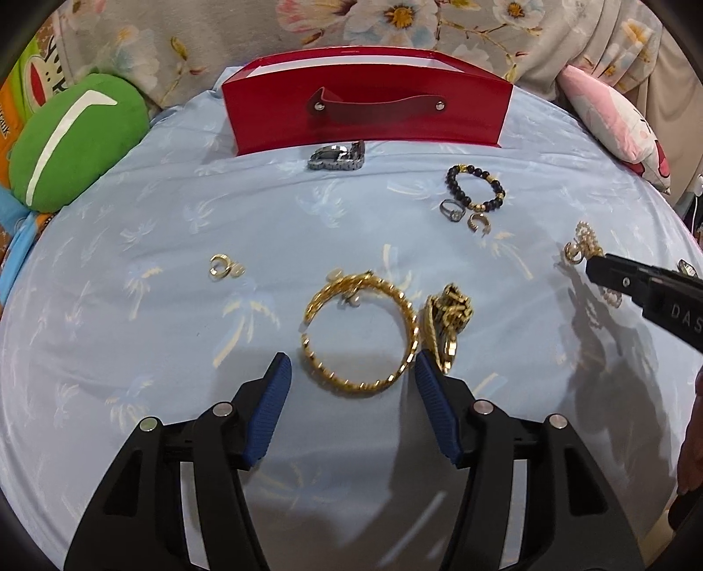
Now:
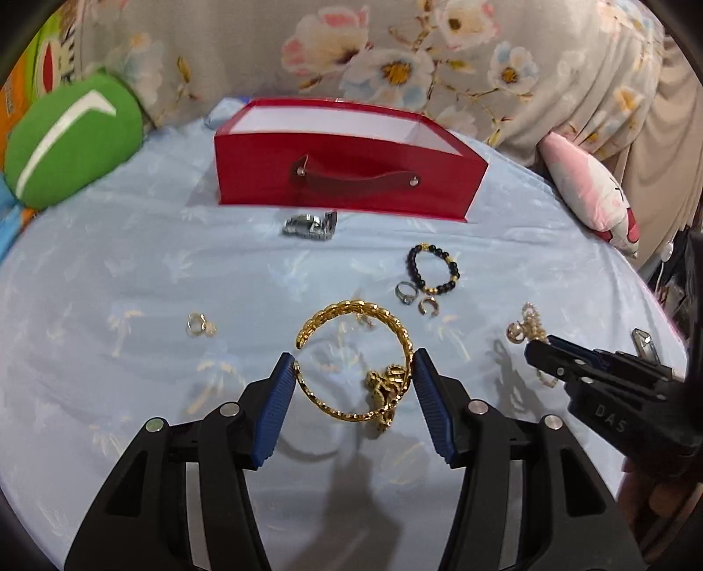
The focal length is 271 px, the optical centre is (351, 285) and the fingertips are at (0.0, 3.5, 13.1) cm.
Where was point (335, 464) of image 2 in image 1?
[399, 406]
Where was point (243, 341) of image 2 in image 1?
[274, 276]
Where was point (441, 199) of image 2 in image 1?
[470, 125]
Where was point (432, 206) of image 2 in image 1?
[462, 132]
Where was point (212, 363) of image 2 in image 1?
[240, 303]
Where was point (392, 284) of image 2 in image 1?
[435, 203]
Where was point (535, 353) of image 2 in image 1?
[597, 270]
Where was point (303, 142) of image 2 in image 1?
[317, 76]
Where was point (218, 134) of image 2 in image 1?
[225, 83]
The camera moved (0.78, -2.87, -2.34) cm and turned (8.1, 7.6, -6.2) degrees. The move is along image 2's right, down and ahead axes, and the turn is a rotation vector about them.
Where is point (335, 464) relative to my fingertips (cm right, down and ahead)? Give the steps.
In image 1: (399, 406)
Lens distortion: too large to triangulate
Estimated depth ~ 12.7 cm
Right of the camera ~ -0.9 cm
Down from the camera ~ 10.0 cm
Offset = (right, down, depth) - fingertips = (-0.9, 10.0, 12.7) - (0.0, 3.5, 13.1) = (-0.9, 6.5, -0.4) cm
Between the fingers? no
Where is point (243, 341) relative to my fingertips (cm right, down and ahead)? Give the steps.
In image 1: (274, 276)
Lens distortion: too large to triangulate
Estimated depth ~ 17.3 cm
Right of the camera ~ -7.5 cm
Down from the camera ~ 3.8 cm
Offset = (right, down, depth) - fingertips = (-7.5, 3.8, 17.3) - (0.0, 3.5, 13.1) = (-7.5, 0.3, 4.2) cm
Between the fingers? no
